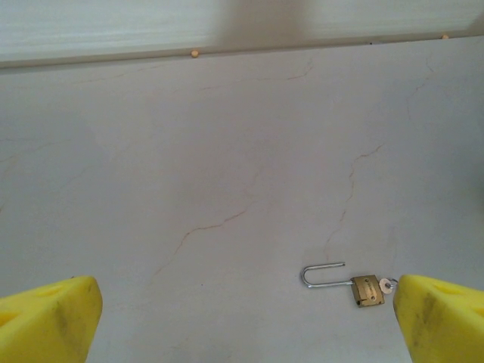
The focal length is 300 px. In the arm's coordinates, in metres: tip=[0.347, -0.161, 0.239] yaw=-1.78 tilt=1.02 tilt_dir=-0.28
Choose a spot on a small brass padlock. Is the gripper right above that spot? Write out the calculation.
Small brass padlock: at (368, 290)
Where the gripper would land: (222, 343)
Error right in the image ≈ 0.148 m
Error up in the image ≈ 0.048 m
Image right, in the arm's axes = (cos(yaw), sin(yaw)) = (cos(-1.78), sin(-1.78)) = (-0.208, -0.978)
Image up, in the arm's axes = (-sin(yaw), cos(yaw)) = (0.978, -0.208)
Move = error right × image right + error up × image up = 0.148 × (-0.208, -0.978) + 0.048 × (0.978, -0.208) = (0.016, -0.155) m
Goal = tip + move = (0.347, -0.161) + (0.016, -0.155) = (0.363, -0.316) m
Length of the move = √(0.016² + (-0.155)²) = 0.156 m
Lined up (within 0.02 m)? 0.156 ≥ 0.02, so no
